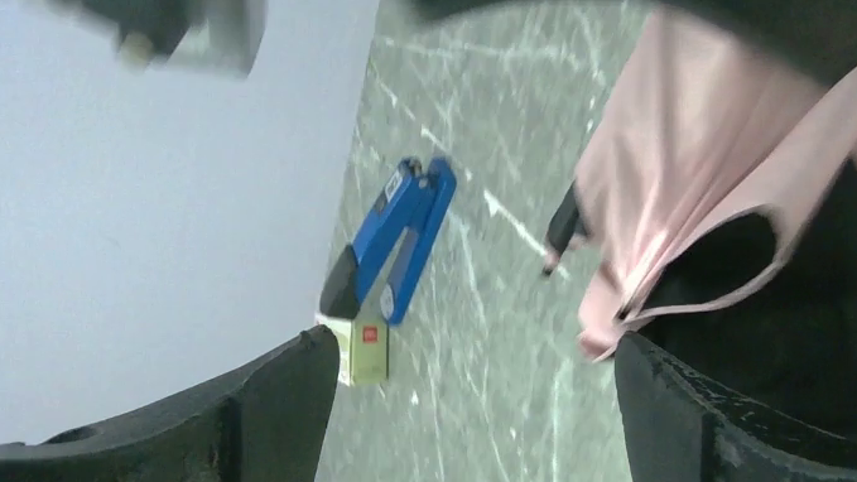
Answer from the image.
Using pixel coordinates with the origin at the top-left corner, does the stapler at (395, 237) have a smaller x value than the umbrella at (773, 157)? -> yes
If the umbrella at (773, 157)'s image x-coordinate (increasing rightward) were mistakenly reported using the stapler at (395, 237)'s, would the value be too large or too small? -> too small
